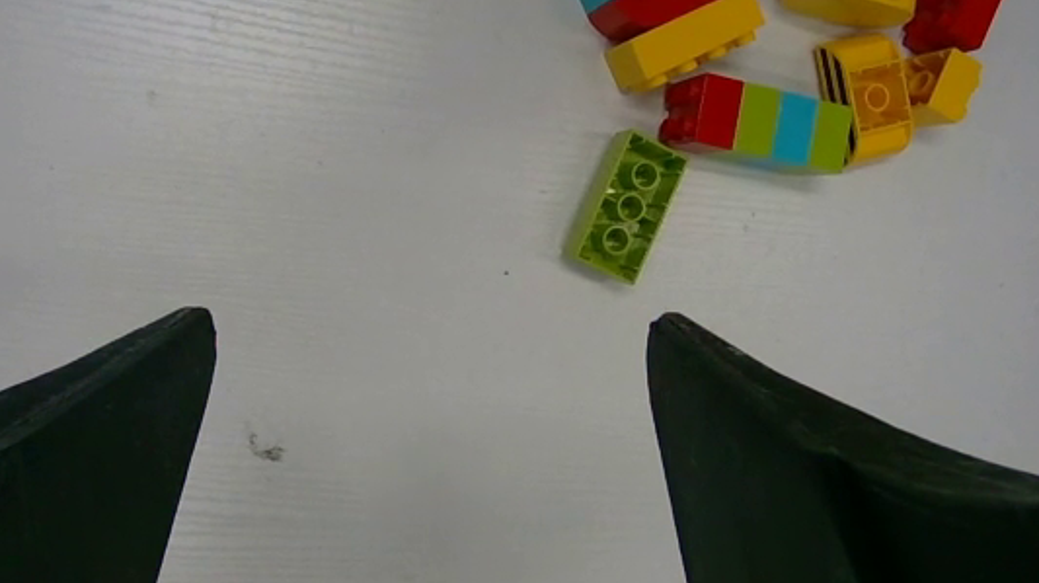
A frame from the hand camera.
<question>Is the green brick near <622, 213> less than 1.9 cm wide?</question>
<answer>No.</answer>
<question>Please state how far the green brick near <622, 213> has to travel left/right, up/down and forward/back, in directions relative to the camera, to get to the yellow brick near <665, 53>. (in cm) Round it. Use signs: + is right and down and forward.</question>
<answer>1, -7, -2</answer>
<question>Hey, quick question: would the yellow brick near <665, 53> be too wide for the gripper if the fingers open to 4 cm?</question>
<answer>No.</answer>
